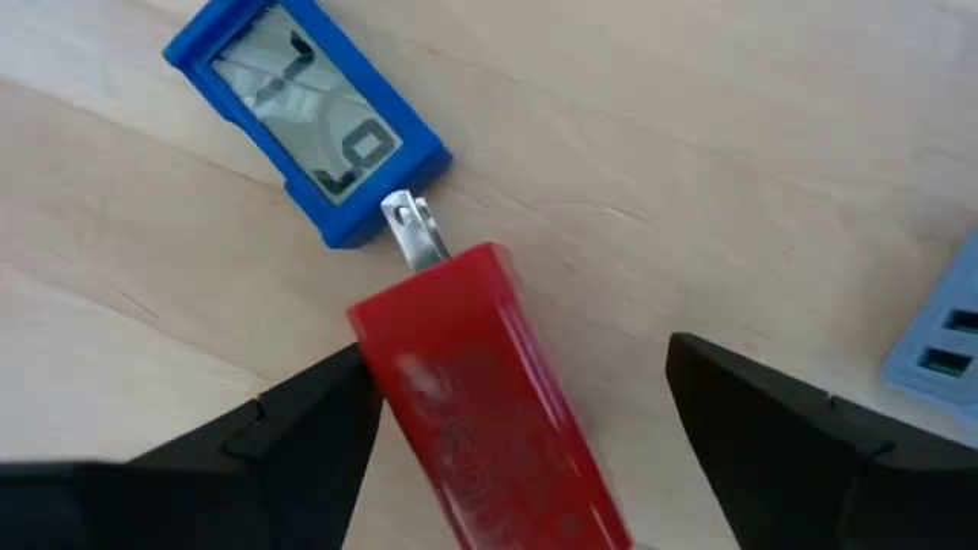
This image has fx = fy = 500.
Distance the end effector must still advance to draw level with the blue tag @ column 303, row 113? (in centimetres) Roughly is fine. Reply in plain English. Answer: The along-axis distance from the fingertips to the blue tag @ column 303, row 113 works out to 3 centimetres.
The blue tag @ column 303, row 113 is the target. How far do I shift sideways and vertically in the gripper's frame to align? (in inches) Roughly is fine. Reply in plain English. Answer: In the tool frame, pointing the fingers straight at the blue tag @ column 303, row 113 calls for a shift of 2 inches to the left and 2 inches up.
